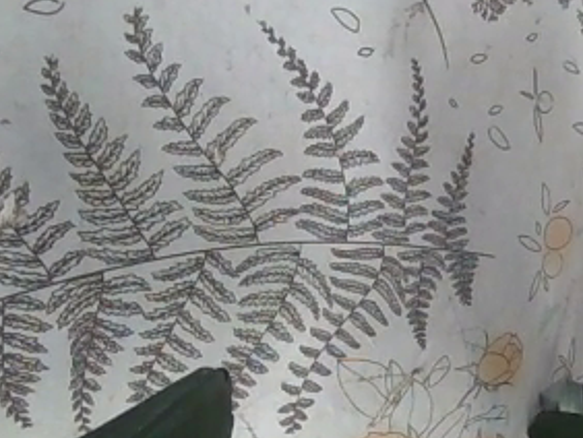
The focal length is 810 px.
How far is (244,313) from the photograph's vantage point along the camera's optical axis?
7.63 inches

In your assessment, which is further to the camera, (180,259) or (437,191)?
(437,191)

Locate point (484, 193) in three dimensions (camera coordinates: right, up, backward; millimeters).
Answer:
(55, 8, -226)

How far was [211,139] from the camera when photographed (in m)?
0.184

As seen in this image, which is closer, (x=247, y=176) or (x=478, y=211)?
(x=247, y=176)

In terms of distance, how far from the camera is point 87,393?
0.583ft

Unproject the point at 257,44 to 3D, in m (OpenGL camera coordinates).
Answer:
(-0.007, 0.038, -0.186)

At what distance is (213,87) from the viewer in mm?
182

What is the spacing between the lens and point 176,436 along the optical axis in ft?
0.405

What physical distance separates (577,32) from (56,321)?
0.166 metres

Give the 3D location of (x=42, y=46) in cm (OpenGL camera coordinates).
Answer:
(-4.6, 3.2, -16.4)

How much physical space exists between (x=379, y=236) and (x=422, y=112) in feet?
0.113

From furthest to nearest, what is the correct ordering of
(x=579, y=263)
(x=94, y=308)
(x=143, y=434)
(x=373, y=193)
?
(x=579, y=263) > (x=373, y=193) > (x=94, y=308) > (x=143, y=434)

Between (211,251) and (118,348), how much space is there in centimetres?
2.9

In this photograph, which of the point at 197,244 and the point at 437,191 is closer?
the point at 197,244

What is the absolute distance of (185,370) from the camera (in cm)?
18.8

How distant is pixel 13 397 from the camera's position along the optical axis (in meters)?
0.170

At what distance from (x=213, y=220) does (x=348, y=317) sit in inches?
1.80

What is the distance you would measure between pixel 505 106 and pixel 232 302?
9.6 centimetres

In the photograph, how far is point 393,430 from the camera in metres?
0.222

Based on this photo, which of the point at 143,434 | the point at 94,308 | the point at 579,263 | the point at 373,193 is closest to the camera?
the point at 143,434

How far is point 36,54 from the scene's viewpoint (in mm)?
164

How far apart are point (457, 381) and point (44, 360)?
116mm
